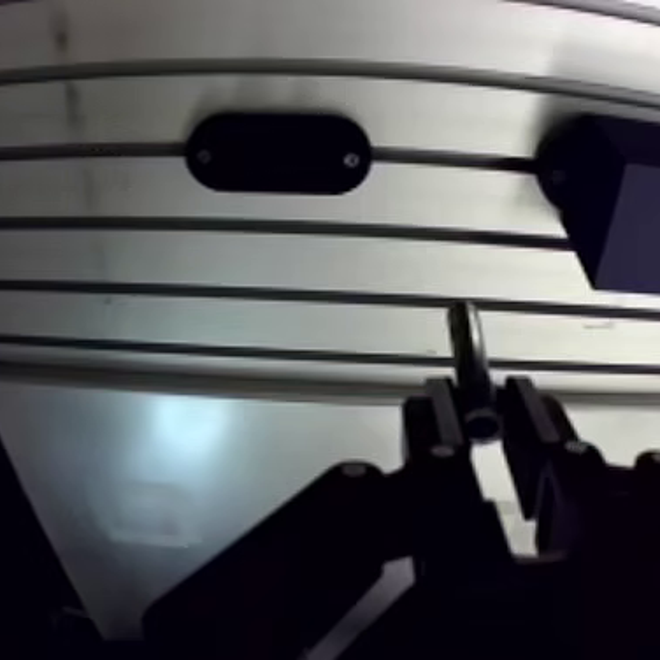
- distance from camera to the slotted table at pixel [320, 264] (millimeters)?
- roughly 417mm
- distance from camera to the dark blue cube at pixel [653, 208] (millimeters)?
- roughly 308mm
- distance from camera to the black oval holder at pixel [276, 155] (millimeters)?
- roughly 350mm
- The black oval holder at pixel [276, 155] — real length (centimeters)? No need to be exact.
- roughly 10cm
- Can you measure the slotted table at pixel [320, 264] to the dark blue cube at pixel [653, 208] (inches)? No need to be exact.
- roughly 8in
